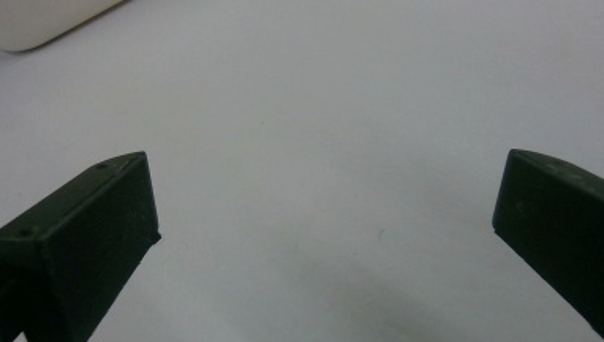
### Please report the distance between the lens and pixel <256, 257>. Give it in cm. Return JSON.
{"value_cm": 15.5}

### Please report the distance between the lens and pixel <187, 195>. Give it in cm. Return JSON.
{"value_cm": 18.3}

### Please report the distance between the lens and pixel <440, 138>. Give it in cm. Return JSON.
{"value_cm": 18.6}

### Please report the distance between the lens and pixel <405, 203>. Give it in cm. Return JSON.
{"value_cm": 16.3}

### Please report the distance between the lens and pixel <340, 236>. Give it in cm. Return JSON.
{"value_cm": 15.6}

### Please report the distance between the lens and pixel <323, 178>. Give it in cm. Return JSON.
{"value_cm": 17.9}

